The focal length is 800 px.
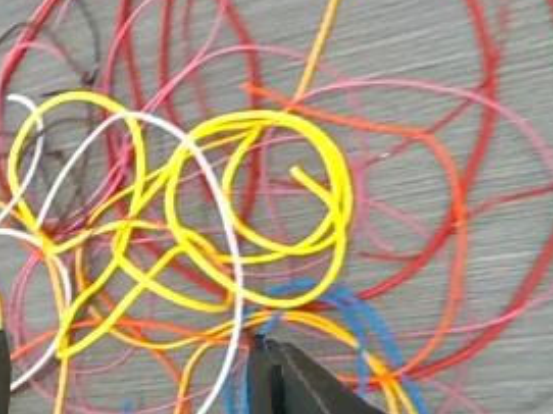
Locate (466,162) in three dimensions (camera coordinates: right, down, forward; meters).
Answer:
(0.072, -0.017, 0.329)

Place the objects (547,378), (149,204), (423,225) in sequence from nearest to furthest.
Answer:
(547,378), (423,225), (149,204)

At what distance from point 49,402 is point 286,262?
123mm

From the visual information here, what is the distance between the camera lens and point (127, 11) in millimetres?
390

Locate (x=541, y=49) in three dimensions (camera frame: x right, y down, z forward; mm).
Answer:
(101, -60, 335)

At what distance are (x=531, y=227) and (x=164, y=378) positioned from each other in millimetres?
156

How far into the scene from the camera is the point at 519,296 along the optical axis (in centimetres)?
30.8

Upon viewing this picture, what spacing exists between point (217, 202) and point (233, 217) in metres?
0.022

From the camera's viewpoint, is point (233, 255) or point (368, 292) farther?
point (233, 255)

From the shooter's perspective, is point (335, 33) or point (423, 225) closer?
point (423, 225)

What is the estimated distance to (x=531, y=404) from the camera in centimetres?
29.8

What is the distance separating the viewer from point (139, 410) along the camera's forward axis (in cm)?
33.0

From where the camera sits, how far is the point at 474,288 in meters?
0.314

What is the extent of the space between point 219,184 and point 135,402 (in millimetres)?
101

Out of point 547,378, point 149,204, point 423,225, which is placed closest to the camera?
point 547,378

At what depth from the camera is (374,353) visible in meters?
0.314

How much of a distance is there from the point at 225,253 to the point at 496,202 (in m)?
0.108

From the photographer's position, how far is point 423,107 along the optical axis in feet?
1.115

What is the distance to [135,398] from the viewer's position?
0.333 m

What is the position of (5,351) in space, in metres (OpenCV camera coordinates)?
(-0.050, 0.027, 0.140)

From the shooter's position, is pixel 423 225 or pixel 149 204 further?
pixel 149 204

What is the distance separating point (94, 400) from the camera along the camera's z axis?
0.337 metres

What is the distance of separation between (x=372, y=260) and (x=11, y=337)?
167mm
